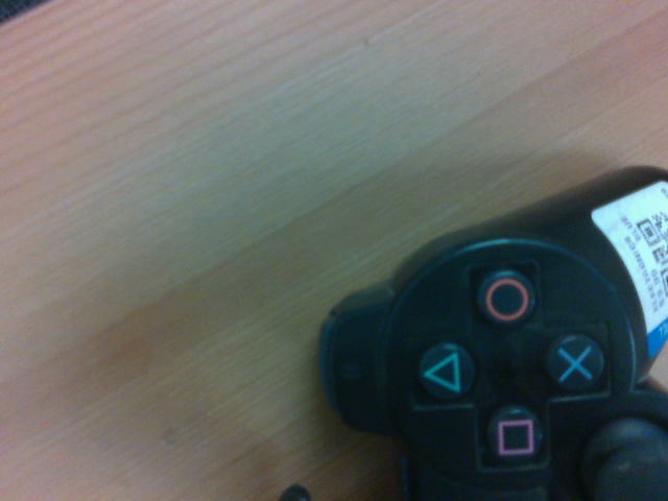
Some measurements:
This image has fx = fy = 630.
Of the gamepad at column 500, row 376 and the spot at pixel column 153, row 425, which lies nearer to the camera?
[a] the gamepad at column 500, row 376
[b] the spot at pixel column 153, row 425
[a] the gamepad at column 500, row 376
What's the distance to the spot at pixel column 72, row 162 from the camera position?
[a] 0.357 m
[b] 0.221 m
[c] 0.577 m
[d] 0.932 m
[b] 0.221 m
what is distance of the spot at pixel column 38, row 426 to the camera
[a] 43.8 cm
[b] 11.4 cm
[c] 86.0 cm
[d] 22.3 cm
[d] 22.3 cm
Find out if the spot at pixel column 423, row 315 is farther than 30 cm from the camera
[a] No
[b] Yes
[a] No
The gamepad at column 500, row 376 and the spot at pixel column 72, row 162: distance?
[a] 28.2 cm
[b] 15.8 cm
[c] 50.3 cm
[b] 15.8 cm
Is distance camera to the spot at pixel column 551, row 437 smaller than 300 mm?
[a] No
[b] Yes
[b] Yes
